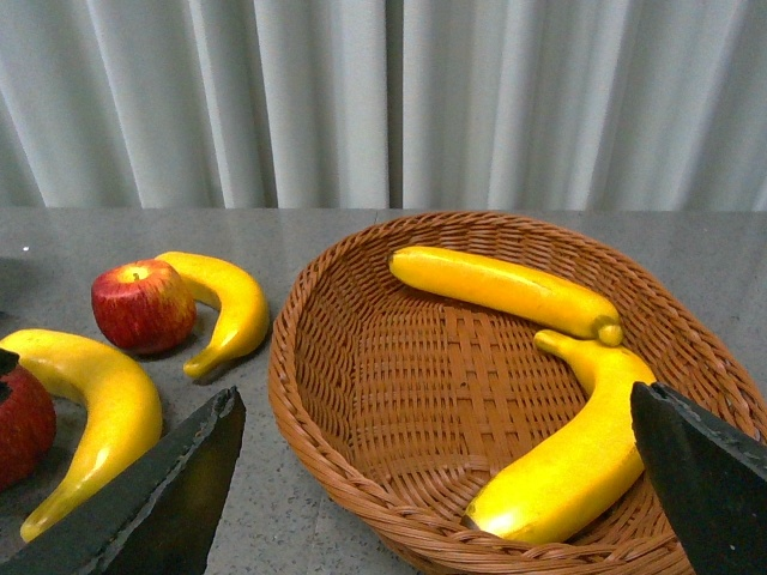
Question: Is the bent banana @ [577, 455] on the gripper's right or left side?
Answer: right

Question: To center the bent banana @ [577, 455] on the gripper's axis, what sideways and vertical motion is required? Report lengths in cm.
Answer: 8.1 cm to the right and 10.5 cm down

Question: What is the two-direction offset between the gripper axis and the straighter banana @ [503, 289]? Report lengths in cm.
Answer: 8.4 cm to the right and 11.4 cm down

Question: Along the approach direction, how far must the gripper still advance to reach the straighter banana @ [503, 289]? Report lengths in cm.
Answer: about 24.8 cm

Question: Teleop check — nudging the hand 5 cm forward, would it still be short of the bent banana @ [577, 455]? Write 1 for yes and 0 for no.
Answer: 1

